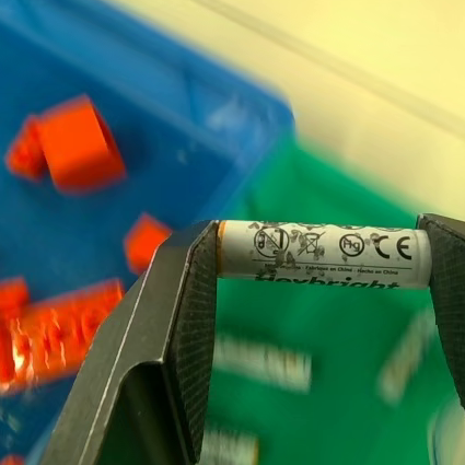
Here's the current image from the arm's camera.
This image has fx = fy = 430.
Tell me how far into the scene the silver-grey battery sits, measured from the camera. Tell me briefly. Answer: Relative to the camera, the silver-grey battery sits at a depth of 95 mm.
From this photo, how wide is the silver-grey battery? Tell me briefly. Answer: The breadth of the silver-grey battery is about 13 mm.
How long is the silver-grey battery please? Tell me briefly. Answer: Physically, the silver-grey battery is about 47 mm in length.
